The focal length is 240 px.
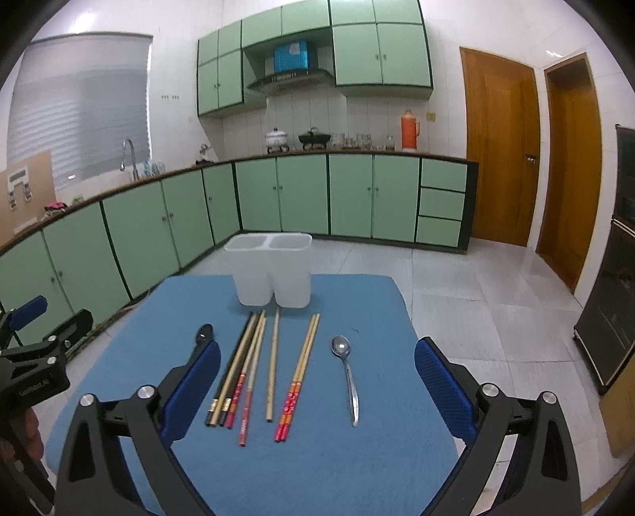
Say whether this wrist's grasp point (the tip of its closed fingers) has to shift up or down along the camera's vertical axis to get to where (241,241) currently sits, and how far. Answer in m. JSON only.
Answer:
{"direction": "up", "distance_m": 0.091}

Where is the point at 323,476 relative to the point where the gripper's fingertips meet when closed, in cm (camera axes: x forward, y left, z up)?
(5.2, -0.5, -17.3)

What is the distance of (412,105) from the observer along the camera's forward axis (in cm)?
179.4

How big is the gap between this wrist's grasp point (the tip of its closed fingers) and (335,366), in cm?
22.0

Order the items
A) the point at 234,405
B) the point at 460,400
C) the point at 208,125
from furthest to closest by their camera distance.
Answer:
the point at 208,125, the point at 234,405, the point at 460,400

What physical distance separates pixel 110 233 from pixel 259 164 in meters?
1.402

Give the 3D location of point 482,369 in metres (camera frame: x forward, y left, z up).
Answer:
(0.802, -0.703, -0.425)

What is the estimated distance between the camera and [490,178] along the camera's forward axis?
1840mm

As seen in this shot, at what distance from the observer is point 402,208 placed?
179.5 cm

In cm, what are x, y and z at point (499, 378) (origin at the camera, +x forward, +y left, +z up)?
(73.5, -76.6, -45.7)

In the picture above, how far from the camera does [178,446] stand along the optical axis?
19.7 centimetres

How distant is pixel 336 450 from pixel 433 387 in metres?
0.190

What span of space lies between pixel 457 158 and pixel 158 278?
7.706 feet

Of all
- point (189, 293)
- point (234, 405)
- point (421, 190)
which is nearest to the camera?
point (234, 405)

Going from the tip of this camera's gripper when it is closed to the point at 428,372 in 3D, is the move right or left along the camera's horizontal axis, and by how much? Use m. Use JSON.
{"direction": "right", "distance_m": 0.048}

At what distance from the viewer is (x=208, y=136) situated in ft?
7.526

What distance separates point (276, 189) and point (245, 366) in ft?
6.492

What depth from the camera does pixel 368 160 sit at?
1.710m

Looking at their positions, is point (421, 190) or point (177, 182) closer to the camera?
point (177, 182)

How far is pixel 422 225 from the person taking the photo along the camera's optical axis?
70.85 inches

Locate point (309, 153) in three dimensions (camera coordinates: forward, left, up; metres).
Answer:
(1.833, 0.067, 0.952)

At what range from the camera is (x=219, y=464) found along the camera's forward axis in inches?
7.32

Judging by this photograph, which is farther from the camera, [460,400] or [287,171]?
[287,171]

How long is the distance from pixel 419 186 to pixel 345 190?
0.595m

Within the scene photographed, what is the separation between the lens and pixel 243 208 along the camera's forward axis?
2.287 metres

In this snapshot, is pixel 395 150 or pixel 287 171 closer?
pixel 395 150

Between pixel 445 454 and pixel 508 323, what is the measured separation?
1.245 meters
